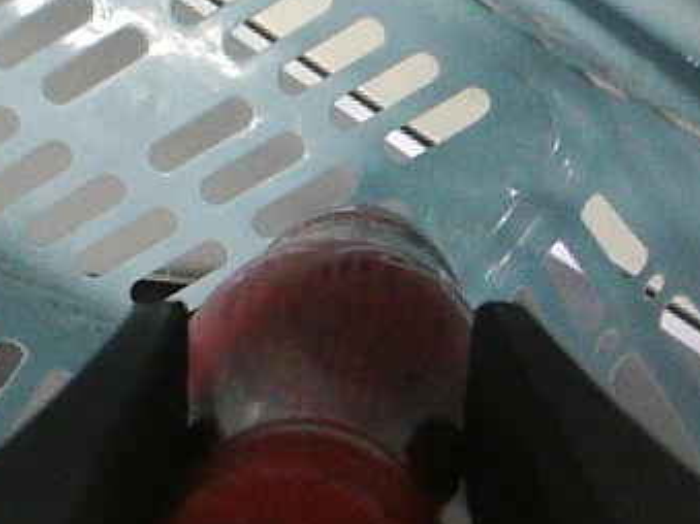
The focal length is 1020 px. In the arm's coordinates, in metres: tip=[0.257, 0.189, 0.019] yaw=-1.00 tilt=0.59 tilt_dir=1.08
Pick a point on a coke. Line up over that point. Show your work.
Coke: pixel (331, 343)
Spot straight below the gripper: (329, 375)
Error right in the picture ~ 0.001 m
Error up in the picture ~ 0.004 m
Picture right, in the arm's axes = (cos(yaw), sin(yaw)) = (cos(-1.00), sin(-1.00)) = (0.540, -0.841)
Picture up, in the arm's axes = (-sin(yaw), cos(yaw)) = (0.841, 0.540)
Move = error right * picture right + error up * picture up = 0.001 * (0.540, -0.841) + 0.004 * (0.841, 0.540) = (0.004, 0.001) m
New position = tip + move = (0.257, 0.189) + (0.004, 0.001) = (0.261, 0.190) m
Length of the move = sqrt(0.004**2 + 0.001**2) = 0.004 m
Lined up to begin with (within 0.02 m)? 0.004 < 0.02, so yes
